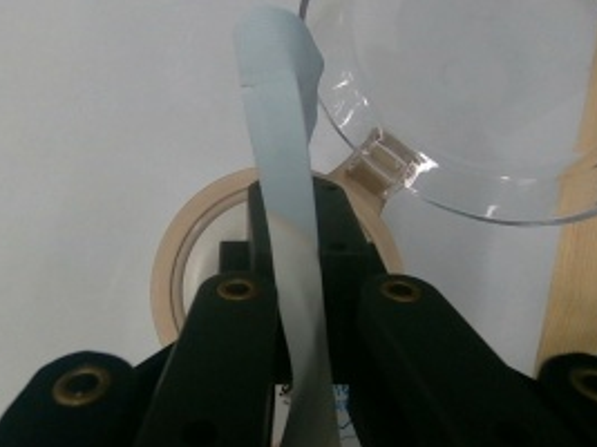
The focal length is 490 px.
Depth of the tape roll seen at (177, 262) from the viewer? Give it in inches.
5.8 in
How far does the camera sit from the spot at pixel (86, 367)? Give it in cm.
6.3 cm
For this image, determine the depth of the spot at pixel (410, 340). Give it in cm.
6.8 cm
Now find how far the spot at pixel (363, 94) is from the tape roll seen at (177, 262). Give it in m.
0.074 m
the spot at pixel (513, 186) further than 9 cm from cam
yes
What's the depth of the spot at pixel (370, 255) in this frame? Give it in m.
0.092 m
